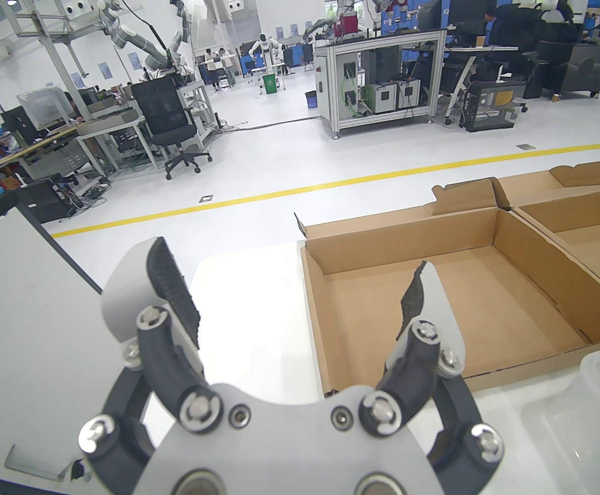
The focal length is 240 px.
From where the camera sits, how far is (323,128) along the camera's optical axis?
10.643 feet

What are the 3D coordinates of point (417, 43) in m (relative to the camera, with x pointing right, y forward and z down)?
(1.372, 2.731, -2.390)

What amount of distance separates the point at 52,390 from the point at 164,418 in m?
0.274

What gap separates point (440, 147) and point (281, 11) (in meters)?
5.417

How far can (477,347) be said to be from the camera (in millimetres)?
279

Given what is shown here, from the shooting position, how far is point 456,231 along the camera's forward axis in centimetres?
38.8

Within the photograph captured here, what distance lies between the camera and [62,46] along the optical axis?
3.163 m

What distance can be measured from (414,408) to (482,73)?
3.734m

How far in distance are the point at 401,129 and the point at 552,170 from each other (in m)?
2.578

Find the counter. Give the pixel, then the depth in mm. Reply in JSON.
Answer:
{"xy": [248, 323], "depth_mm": 361}

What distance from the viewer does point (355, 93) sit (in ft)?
8.998

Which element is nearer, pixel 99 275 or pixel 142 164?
pixel 99 275

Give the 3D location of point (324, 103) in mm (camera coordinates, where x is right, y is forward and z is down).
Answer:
(295, 2910, -1751)

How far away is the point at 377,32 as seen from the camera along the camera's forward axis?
9.158ft

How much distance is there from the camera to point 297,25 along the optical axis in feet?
17.292

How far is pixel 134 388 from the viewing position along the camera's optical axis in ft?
0.228

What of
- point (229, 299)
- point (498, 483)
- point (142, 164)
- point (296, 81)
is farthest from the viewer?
point (296, 81)

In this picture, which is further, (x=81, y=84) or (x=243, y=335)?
(x=81, y=84)
